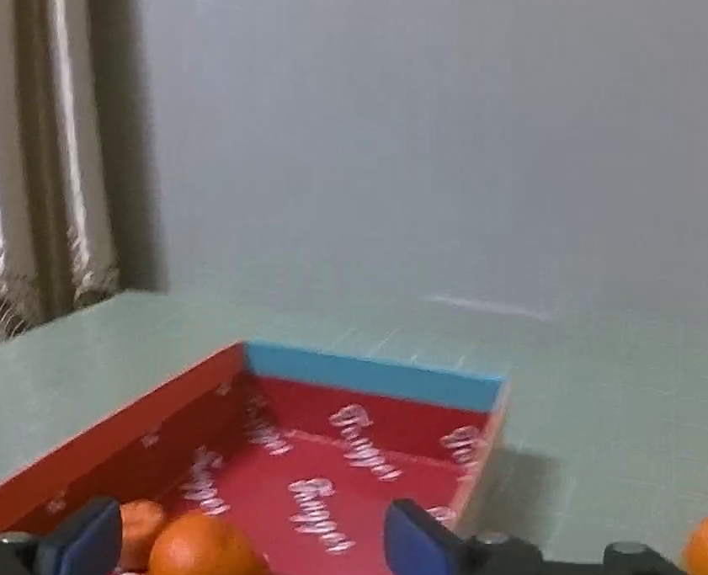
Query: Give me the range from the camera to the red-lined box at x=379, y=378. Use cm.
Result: Approximately 35.1 cm
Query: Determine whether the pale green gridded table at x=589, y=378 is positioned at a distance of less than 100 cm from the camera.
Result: Yes
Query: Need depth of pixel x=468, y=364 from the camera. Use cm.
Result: Approximately 49.3 cm
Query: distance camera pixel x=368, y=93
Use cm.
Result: Approximately 59.4 cm
